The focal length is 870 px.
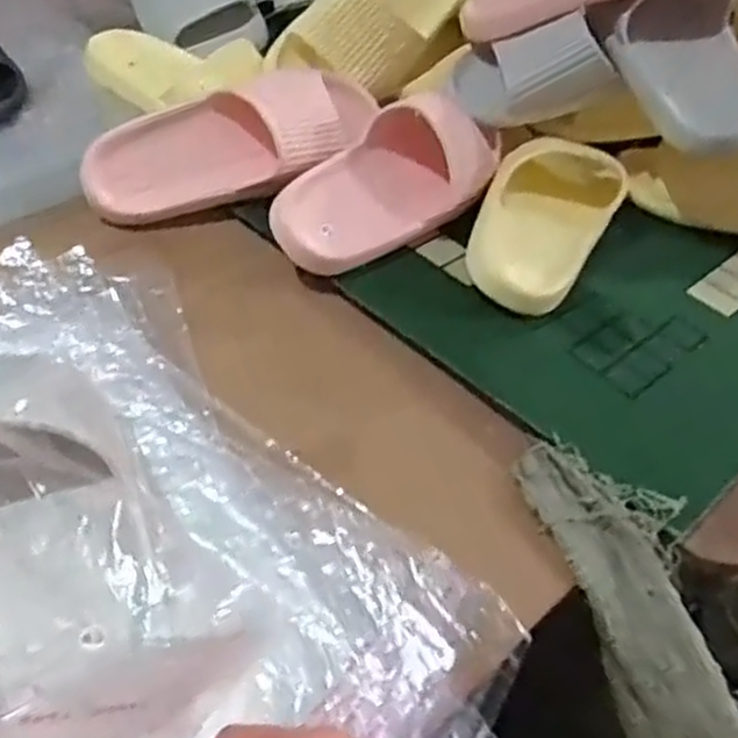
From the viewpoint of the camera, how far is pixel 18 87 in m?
0.83

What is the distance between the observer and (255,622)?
462 millimetres

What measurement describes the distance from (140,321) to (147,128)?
19.6 cm

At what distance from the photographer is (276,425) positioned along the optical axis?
22.94 inches

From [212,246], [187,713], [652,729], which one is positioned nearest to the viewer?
[187,713]

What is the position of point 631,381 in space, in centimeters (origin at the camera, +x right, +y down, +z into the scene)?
(19.2, 0.9, 64.9)

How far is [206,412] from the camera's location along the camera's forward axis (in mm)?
572

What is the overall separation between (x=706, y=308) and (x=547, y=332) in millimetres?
159

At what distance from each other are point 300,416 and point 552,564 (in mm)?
184

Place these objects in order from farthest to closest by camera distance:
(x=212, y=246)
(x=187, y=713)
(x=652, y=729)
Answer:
(x=212, y=246) → (x=652, y=729) → (x=187, y=713)

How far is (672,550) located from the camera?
1.839 feet

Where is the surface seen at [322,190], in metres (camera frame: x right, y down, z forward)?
(-0.038, -0.146, 0.700)

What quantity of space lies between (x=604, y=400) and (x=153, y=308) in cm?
34.1

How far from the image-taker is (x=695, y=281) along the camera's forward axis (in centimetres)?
76.8

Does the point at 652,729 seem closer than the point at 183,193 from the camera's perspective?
Yes

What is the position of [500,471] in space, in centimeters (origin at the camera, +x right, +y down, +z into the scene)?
(8.7, 6.7, 58.7)

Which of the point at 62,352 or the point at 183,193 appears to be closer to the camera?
the point at 62,352

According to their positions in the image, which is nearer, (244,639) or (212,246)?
(244,639)

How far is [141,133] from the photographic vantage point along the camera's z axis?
71.9 cm

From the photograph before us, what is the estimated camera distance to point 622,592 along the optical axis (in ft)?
1.82

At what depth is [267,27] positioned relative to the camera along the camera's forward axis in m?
0.93

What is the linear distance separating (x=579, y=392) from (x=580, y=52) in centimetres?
30.2

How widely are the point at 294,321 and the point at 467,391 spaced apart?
0.14 meters
